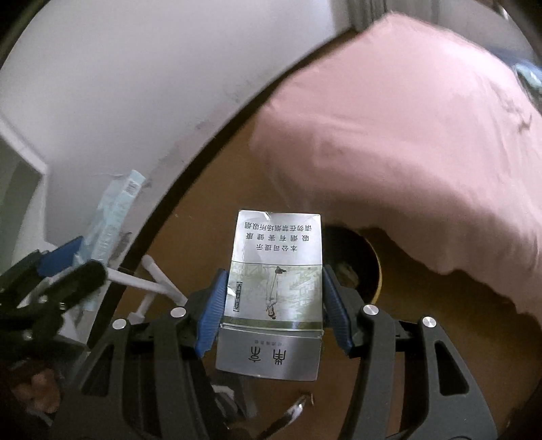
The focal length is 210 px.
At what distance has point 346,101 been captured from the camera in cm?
38.2

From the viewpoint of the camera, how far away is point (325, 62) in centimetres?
47.8

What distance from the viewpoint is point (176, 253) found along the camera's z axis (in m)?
0.821

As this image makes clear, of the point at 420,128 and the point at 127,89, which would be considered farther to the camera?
the point at 127,89

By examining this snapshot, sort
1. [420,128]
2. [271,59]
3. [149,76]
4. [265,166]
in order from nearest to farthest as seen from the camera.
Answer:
[420,128], [265,166], [149,76], [271,59]

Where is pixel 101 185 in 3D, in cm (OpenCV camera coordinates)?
(-64.0, -12.8, 57.8)

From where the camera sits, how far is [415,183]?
26.5 centimetres

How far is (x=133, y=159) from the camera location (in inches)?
26.04

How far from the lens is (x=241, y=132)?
1.048 metres

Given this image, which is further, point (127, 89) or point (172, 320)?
point (127, 89)

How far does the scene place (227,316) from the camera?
0.327 feet

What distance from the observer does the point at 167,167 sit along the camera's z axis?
2.674ft

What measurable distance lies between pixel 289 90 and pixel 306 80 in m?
0.064

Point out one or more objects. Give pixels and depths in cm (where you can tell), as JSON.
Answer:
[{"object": "blue pack", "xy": [115, 210]}, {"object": "silver cigarette pack", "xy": [276, 281], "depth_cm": 10.8}, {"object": "round dark bin", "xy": [359, 267], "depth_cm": 51.9}]

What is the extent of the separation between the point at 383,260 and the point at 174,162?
92.3cm

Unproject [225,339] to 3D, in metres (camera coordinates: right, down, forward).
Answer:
(-0.024, 0.063, 0.094)

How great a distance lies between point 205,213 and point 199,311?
2.762 ft

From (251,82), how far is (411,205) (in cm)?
106.4
